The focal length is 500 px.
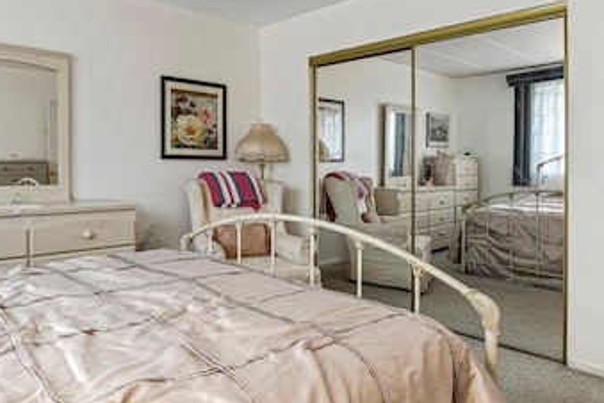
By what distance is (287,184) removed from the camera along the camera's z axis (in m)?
4.55

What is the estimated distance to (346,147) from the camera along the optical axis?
4.19 meters

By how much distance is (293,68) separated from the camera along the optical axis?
443 cm

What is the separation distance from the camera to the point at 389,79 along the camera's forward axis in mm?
3841

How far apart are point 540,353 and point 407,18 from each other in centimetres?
231

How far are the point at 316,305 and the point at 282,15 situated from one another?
11.0 ft

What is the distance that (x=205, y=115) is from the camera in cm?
417

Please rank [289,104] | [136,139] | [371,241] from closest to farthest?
[371,241] → [136,139] → [289,104]

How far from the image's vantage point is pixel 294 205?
4.54m

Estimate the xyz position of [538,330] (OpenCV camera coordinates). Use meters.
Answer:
(1.34, 0.75, 3.31)

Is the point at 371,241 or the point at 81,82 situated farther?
the point at 81,82

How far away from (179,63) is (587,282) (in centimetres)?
310

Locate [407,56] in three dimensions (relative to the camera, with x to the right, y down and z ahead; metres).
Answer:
(0.72, -1.06, 3.73)

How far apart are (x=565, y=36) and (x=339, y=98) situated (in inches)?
63.2

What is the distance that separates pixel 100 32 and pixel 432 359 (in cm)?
318

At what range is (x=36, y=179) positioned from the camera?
3055 mm

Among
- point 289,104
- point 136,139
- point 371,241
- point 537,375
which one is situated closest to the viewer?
point 371,241

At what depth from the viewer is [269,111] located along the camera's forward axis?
4621mm

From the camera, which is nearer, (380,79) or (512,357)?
(512,357)

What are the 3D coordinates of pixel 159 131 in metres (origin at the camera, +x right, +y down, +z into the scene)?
(-1.16, -0.57, 3.81)

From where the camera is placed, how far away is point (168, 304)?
59.2 inches

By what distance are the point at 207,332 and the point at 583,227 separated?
2.52m

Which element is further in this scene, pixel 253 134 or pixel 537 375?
pixel 253 134
